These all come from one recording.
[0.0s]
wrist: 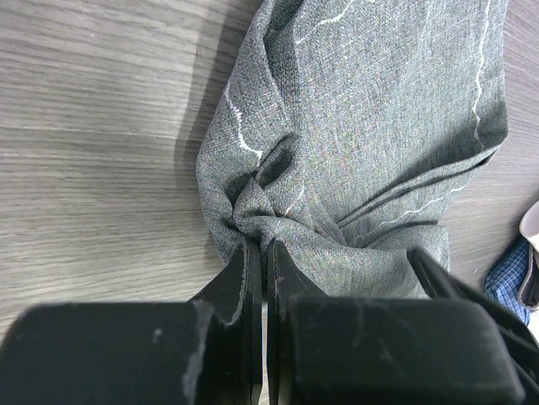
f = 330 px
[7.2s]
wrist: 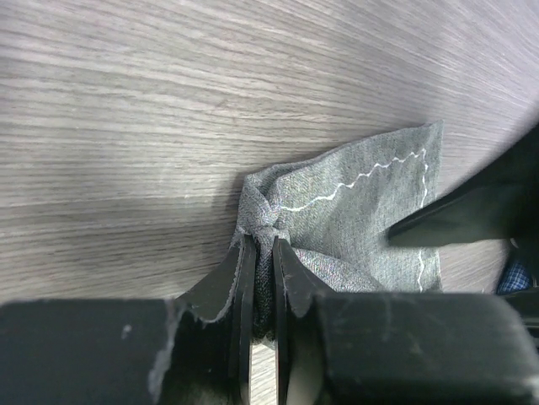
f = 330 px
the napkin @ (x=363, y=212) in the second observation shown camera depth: 22.1 centimetres.
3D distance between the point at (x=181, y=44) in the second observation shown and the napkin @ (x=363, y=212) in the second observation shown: 15.0 centimetres.
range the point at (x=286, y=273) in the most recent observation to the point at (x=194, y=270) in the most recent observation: 6.4 centimetres.
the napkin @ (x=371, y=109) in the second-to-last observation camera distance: 18.5 centimetres.
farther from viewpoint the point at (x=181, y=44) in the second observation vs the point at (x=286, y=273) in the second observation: The point at (x=181, y=44) in the second observation.
